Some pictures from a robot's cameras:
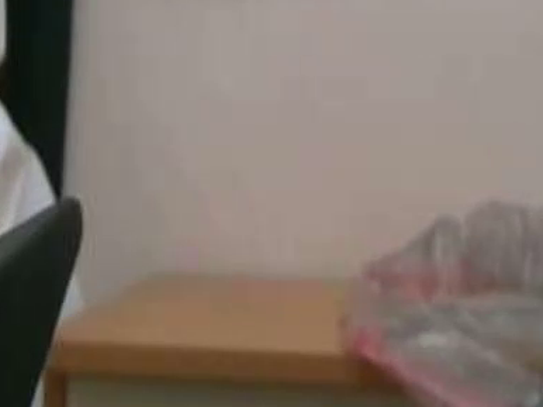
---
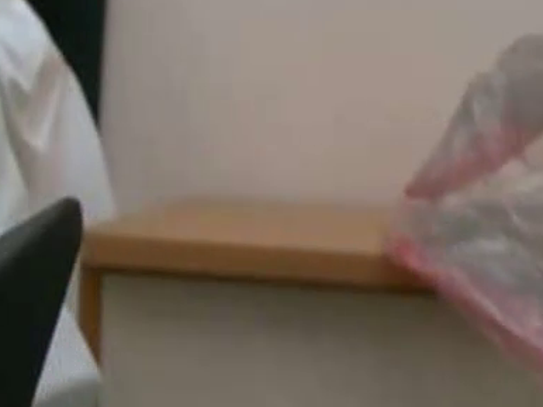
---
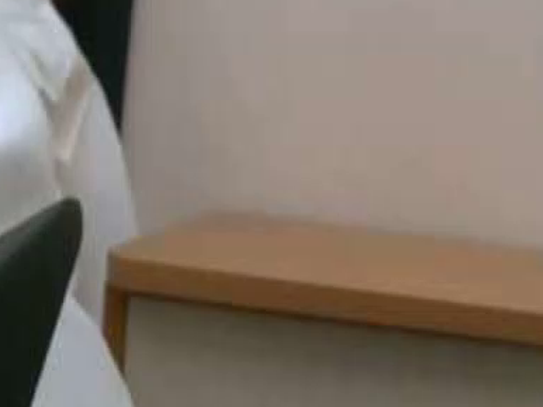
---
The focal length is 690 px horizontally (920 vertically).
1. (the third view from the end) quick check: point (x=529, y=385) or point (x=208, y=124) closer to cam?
Point (x=529, y=385) is nearer.
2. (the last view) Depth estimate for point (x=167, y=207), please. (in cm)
That's 74.1 centimetres.
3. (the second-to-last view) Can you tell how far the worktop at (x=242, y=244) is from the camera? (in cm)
Estimated at 35.5 centimetres.
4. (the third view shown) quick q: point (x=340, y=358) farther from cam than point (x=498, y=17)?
No
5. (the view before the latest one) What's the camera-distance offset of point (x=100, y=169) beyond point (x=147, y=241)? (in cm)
Just about 29.4 centimetres.
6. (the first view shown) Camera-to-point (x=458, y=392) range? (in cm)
Its depth is about 30.5 centimetres.
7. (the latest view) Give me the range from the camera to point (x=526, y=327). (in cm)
Close to 32.7 centimetres.
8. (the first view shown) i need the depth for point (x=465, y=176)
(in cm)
Point (x=465, y=176) sits about 70.4 centimetres away.
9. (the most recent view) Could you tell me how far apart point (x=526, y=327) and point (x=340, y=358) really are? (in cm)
roughly 9.5 centimetres
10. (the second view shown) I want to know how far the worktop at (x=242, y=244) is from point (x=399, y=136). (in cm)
Around 38.1 centimetres.
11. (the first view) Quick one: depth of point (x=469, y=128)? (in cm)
Looks like 70.3 centimetres.
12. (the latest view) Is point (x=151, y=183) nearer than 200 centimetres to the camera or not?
Yes
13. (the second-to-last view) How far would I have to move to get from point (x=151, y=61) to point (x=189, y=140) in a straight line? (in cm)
Straight line: 7.5 centimetres.
